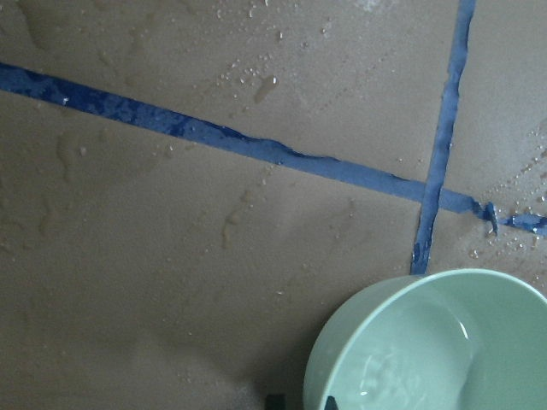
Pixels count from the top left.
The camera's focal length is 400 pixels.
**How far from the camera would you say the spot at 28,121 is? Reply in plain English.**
0.150 m, roughly.

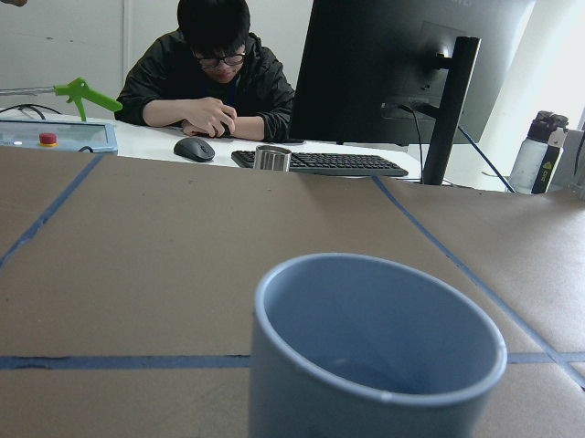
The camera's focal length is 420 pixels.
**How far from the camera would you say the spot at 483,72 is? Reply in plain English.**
0.870 m, roughly.

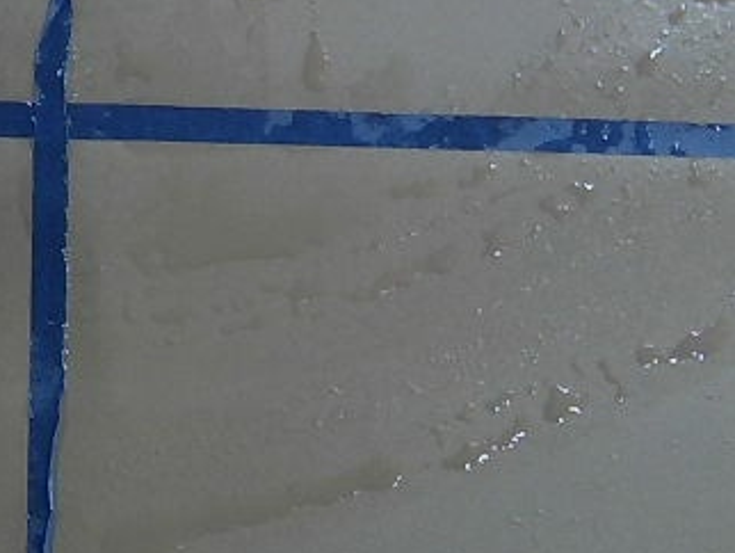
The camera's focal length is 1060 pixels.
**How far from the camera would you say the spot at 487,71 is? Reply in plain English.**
0.314 m, roughly.

